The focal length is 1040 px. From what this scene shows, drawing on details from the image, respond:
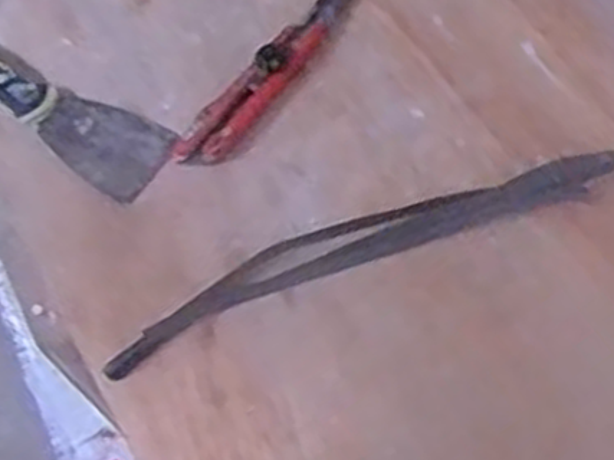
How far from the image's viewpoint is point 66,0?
76.5cm

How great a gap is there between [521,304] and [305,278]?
0.131 meters

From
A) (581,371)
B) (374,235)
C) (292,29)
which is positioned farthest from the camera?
(292,29)

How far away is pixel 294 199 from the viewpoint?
66.4cm

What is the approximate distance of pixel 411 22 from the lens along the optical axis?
726mm

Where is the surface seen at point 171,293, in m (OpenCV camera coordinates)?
(-0.079, 0.038, 0.628)

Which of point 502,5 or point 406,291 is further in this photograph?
point 502,5

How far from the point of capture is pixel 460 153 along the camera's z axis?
669mm

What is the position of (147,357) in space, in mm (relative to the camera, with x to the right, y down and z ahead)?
(-91, 74, 618)

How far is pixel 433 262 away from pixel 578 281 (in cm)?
8.9

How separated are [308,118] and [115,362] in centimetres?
20.1

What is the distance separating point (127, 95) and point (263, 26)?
102 mm

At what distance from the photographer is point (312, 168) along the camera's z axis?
0.678m

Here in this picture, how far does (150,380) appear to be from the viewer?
24.07 inches

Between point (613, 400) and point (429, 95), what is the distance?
0.246 m

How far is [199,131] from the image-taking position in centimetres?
68.3

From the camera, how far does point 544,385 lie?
0.568m

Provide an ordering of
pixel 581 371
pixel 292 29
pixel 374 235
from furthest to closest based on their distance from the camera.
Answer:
pixel 292 29 > pixel 374 235 > pixel 581 371

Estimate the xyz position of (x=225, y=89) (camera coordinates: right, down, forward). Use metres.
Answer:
(-0.052, -0.092, 0.696)

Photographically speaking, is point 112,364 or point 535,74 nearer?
point 112,364

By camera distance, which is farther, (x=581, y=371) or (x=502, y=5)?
(x=502, y=5)

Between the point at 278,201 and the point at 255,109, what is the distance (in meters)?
0.068

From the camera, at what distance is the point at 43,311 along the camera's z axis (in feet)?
2.278
